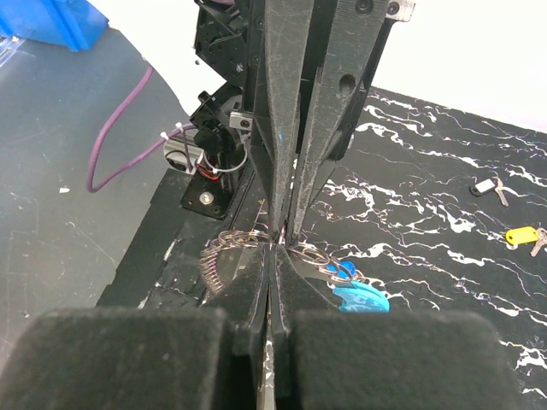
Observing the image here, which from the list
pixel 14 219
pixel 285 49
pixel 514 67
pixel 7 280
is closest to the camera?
pixel 285 49

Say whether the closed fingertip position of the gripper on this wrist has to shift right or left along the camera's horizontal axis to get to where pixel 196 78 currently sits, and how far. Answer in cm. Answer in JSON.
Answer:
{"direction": "left", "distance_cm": 8.7}

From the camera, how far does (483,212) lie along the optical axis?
1.671ft

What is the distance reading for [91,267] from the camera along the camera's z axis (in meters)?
0.440

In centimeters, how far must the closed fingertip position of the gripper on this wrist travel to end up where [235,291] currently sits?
5.9

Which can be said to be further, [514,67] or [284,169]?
[514,67]

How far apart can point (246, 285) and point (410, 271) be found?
0.420m

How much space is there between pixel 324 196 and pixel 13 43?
0.647 m

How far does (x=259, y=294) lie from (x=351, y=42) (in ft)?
0.396

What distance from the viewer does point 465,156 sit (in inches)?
21.86

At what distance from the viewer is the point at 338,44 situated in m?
0.150

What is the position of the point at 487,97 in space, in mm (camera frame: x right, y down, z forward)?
(397, -206, 616)

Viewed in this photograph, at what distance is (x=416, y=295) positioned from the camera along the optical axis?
0.446 metres

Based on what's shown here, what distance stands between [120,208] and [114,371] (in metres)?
0.496

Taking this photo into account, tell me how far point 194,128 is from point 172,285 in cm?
26.0

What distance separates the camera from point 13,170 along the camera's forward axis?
1.643 feet

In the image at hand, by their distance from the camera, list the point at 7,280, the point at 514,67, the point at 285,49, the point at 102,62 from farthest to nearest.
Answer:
the point at 102,62 → the point at 514,67 → the point at 7,280 → the point at 285,49

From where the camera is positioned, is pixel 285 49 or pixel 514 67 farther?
pixel 514 67

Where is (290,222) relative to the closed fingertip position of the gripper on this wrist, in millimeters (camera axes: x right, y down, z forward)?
(9, -13, 9)

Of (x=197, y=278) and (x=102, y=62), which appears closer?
(x=197, y=278)

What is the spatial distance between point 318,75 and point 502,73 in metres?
0.580

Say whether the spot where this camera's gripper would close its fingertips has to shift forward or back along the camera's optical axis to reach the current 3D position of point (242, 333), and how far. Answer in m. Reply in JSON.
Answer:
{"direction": "back", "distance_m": 0.107}

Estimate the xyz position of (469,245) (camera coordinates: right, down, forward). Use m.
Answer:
(0.284, 0.054, 0.483)

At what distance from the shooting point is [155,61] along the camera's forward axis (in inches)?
14.91

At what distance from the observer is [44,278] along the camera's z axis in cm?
43.1

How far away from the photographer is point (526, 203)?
1.706 ft

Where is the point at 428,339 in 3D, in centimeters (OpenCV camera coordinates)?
(1.5, 1.3, 3.2)
